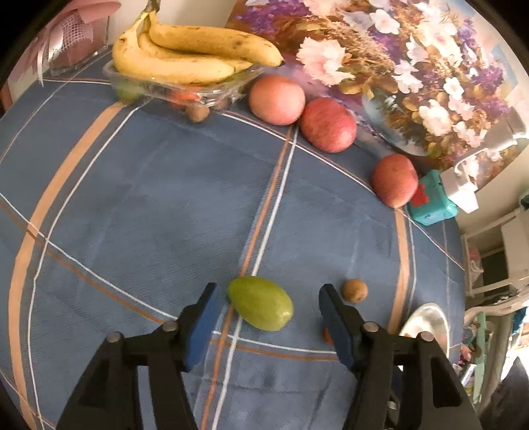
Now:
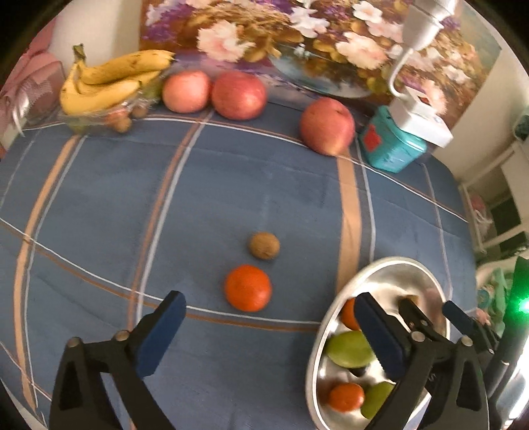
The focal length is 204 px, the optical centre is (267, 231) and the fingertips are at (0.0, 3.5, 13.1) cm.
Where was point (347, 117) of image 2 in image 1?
[415, 179]
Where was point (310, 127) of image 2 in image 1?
[388, 182]
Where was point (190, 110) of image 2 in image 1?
[279, 123]
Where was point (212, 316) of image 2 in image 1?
[309, 354]
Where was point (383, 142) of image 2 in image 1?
[429, 202]
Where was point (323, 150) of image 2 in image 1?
[390, 203]
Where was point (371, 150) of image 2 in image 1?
[416, 206]
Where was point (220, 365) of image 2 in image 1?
[306, 399]
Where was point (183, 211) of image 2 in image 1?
[282, 246]
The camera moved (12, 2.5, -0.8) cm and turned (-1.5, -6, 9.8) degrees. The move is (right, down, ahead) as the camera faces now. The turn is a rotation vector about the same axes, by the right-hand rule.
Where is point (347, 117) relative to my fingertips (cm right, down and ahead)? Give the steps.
Same point in image 1: (415, 179)
Lens distortion: too large to triangulate
Estimated depth ≈ 21.1 cm
Right of the camera ≈ 10.0 cm
Down from the camera ≈ -14.2 cm
From the fingertips = (right, down, depth) − fingertips = (10.0, -14.2, 21.1) − (0.0, 3.5, 13.1) = (10.0, -17.7, 8.0) cm
If I closed now, would that point be between the fingertips? no
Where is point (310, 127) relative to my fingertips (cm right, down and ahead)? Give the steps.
Same point in image 1: (388, 182)
Lens distortion: too large to triangulate
Estimated depth ≈ 22.2 cm
Right of the camera ≈ 5.3 cm
Down from the camera ≈ -12.8 cm
From the fingertips = (right, down, depth) − fingertips = (5.3, -12.8, 22.2) − (0.0, 3.5, 13.1) = (5.3, -16.3, 9.1) cm
If I closed now, would that point be between the fingertips? no
